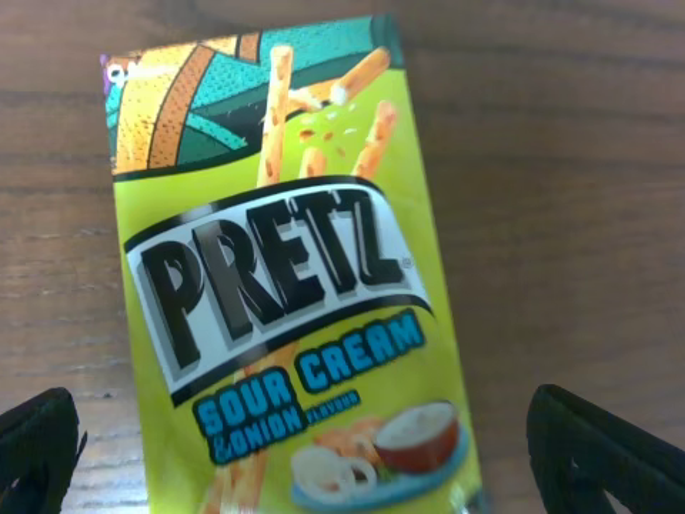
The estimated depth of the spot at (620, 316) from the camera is 14.2 centimeters.
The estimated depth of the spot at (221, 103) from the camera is 10.6 centimeters.
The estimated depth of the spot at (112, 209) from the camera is 13.3 centimeters.
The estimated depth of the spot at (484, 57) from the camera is 14.8 centimeters.
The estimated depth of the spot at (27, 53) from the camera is 13.6 centimeters.
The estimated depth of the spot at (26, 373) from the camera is 12.6 centimeters.
